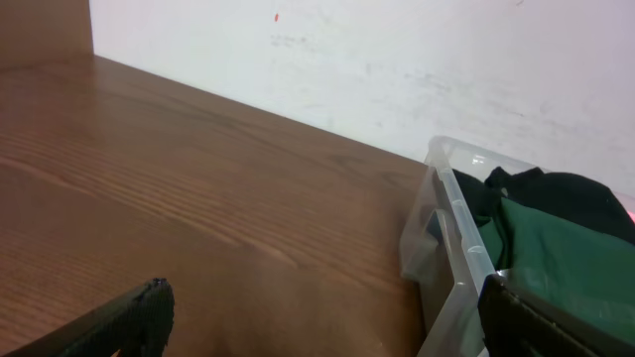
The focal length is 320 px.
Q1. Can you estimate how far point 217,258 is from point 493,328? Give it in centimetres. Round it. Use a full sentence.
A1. From point 493,328 to point 217,258 it is 27 cm.

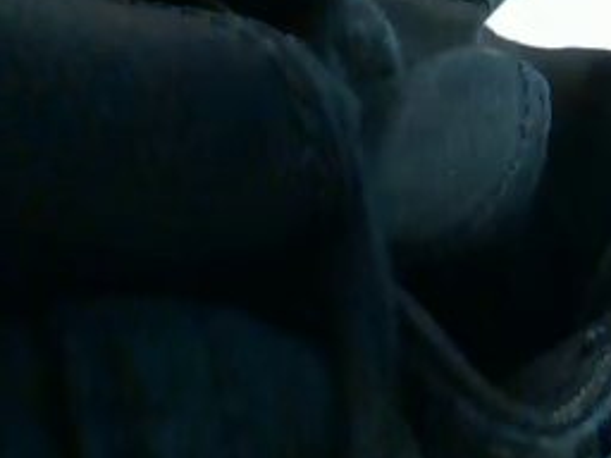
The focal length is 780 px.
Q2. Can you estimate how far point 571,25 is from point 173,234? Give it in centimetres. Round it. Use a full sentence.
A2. From point 173,234 to point 571,25 it is 49 cm.

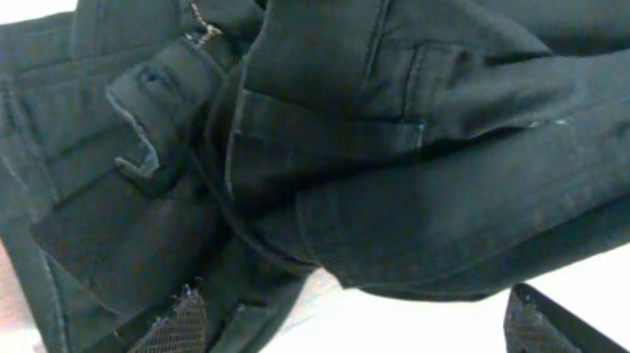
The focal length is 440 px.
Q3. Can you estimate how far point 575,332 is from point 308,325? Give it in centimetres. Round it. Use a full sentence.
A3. From point 308,325 to point 575,332 it is 17 cm.

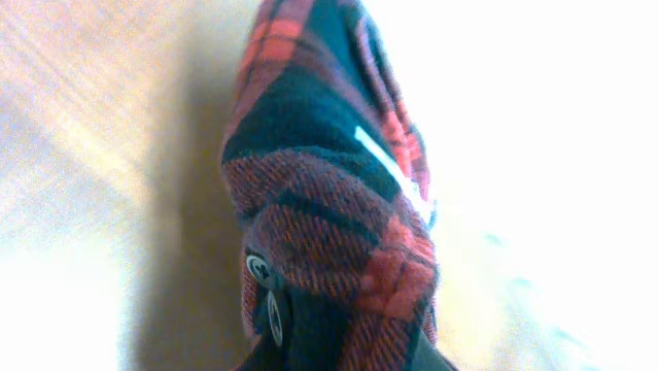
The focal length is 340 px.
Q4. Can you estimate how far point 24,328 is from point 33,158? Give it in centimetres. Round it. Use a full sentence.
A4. From point 33,158 to point 24,328 it is 9 cm.

